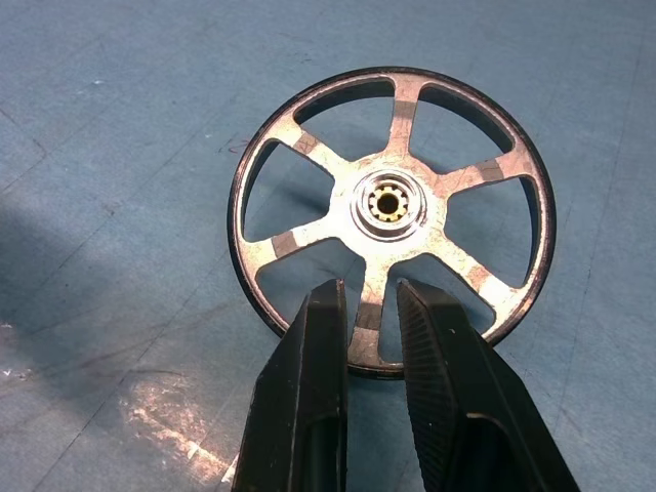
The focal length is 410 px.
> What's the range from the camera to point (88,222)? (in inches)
5.4 in.
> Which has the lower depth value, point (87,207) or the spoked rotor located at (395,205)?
The spoked rotor located at (395,205).
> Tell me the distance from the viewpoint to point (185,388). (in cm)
11.3 cm.
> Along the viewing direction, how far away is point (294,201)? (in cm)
14.8 cm.
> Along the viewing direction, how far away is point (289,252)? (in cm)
10.7 cm.
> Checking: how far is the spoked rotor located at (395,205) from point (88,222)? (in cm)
10.4 cm.
